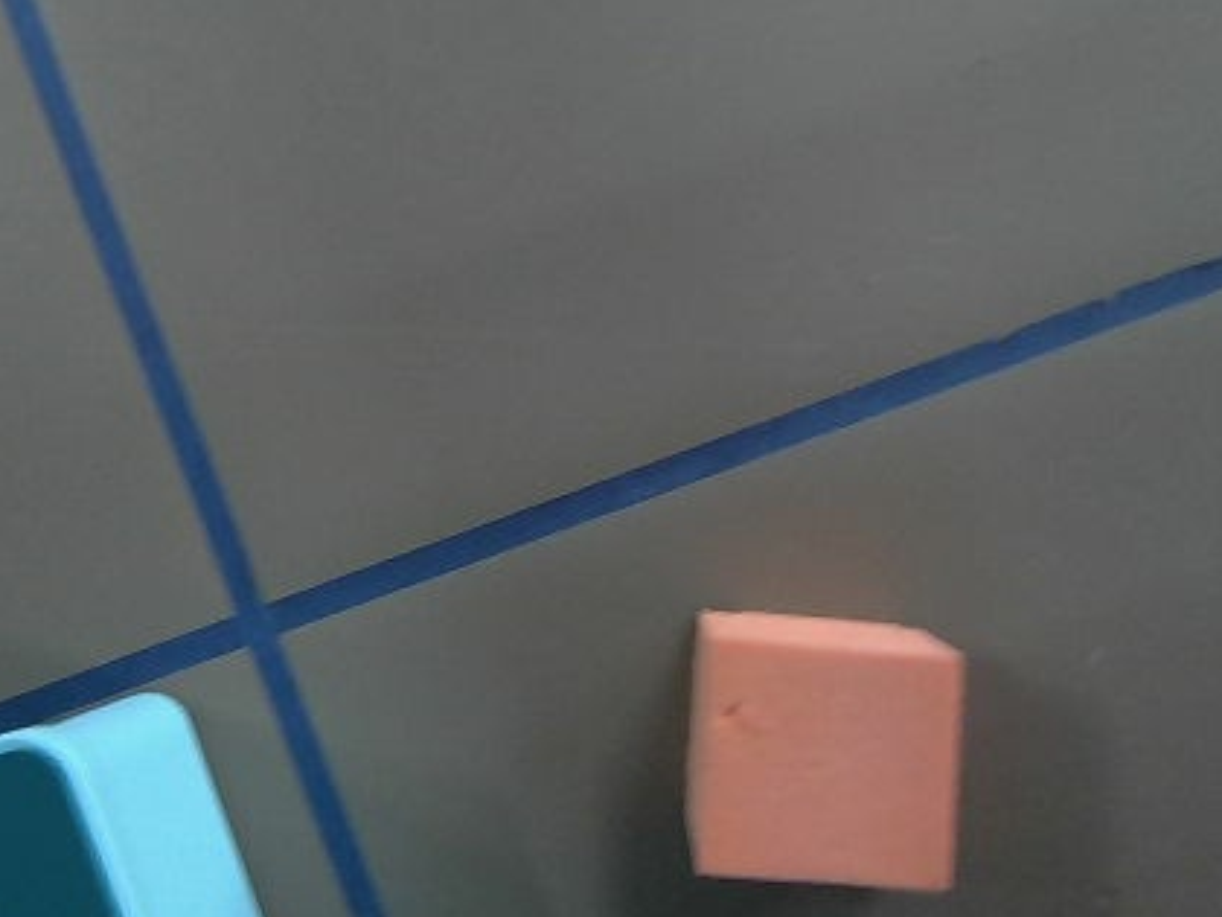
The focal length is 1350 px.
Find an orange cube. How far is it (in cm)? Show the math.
Pixel: (827, 720)
Endpoints: (689, 741), (959, 759)
Apparent size = √((959 − 689)² + (759 − 741)²) = 271 px
Actual size ≈ 6.7 cm
Depth = focal length × actual size ÷ apparent size = 1350 × 6.7 ÷ 271 = 33.4 cm
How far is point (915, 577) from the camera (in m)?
0.40
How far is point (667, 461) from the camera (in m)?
0.40
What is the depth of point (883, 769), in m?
0.34
